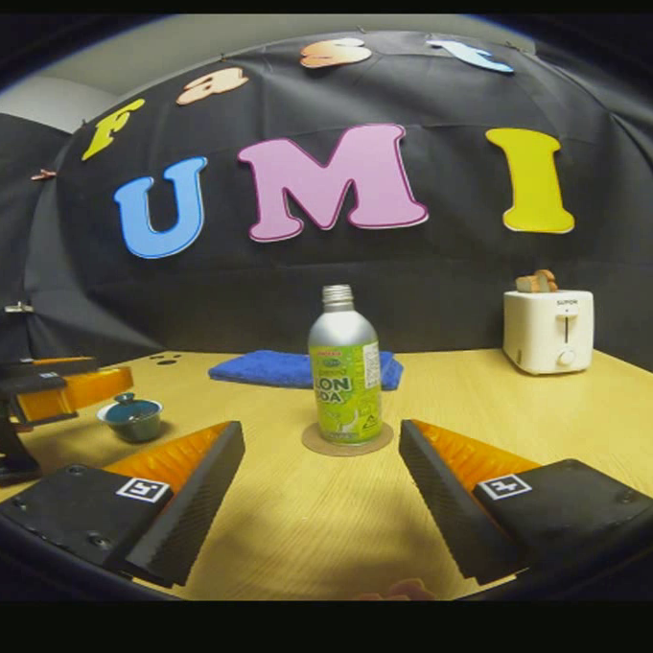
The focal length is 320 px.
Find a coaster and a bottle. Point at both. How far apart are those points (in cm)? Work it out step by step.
Coaster: at (332, 450), depth ≈ 28.4 cm
Bottle: at (344, 359), depth ≈ 26.8 cm
Difference across the image ≈ 10.1 cm
Depth difference = 28.4 - 26.8 = 1.6 cm
Total distance = √(difference across the image² + depth difference²) = √(10.1² + 1.6²) = 10.2 cm
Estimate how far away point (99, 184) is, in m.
0.67
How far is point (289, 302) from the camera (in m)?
0.68
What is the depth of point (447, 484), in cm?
8.4
